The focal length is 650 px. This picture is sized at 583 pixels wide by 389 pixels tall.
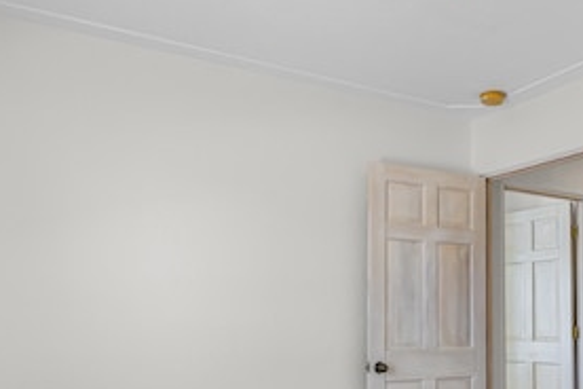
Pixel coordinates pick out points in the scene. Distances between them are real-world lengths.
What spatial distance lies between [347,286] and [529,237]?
2136mm

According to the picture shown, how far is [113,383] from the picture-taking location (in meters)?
2.99

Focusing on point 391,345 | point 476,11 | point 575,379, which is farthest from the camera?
point 575,379

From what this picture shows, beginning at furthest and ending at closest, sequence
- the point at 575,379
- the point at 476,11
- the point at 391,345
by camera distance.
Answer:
1. the point at 575,379
2. the point at 391,345
3. the point at 476,11

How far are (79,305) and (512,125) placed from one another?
257 cm

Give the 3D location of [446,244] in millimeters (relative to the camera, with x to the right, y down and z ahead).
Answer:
(919, 295, 3771)

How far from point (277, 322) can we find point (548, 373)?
251 centimetres

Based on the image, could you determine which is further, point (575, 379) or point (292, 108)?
point (575, 379)

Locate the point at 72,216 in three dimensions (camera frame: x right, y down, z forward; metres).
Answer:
(-0.95, 0.12, 3.06)

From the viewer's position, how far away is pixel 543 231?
4.91 metres

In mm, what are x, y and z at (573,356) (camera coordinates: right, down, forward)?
(2104, 1198, 4544)

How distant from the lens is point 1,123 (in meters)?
3.01

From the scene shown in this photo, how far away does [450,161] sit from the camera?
4105mm

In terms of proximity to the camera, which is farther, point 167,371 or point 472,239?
point 472,239

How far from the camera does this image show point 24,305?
9.51ft

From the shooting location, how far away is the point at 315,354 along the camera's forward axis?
3.47 m

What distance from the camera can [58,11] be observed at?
3.03 m

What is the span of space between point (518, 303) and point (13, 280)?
372cm

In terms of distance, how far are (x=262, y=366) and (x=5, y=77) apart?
173 centimetres

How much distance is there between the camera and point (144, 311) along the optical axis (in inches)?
123

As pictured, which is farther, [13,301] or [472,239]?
[472,239]

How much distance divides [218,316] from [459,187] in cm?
163

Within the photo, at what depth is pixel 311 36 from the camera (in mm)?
3147
